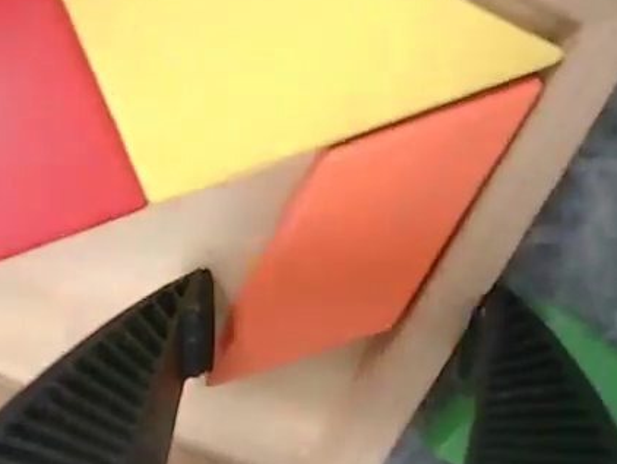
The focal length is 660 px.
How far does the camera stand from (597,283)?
0.133 meters

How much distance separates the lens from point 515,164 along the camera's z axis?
115 millimetres

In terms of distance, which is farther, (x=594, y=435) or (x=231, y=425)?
(x=231, y=425)

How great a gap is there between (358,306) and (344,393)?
0.91 inches

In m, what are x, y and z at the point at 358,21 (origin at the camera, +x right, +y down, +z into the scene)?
(0.008, -0.034, 0.106)

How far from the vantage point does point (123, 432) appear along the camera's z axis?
8.8 centimetres

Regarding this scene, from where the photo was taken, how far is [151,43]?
0.105 m

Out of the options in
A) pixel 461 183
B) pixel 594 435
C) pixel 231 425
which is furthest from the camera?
pixel 231 425

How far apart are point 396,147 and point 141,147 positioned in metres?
0.043

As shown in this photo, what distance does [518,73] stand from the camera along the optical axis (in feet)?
0.364

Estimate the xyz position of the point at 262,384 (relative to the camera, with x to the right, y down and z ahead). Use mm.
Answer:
(-9, 30, 135)

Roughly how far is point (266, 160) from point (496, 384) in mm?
49

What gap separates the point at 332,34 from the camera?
0.106 m

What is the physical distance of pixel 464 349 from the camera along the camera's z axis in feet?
0.409

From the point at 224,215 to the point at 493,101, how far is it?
0.164 feet

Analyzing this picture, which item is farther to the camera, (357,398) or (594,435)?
(357,398)

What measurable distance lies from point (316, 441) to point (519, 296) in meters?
0.050

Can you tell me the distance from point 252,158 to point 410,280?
3.6 centimetres

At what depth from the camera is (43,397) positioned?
0.090 meters

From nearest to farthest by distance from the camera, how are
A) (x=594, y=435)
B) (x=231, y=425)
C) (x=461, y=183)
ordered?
(x=594, y=435), (x=461, y=183), (x=231, y=425)

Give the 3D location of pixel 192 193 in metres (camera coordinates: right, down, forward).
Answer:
(-0.021, -0.007, 0.118)

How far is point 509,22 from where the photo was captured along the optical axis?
109 mm
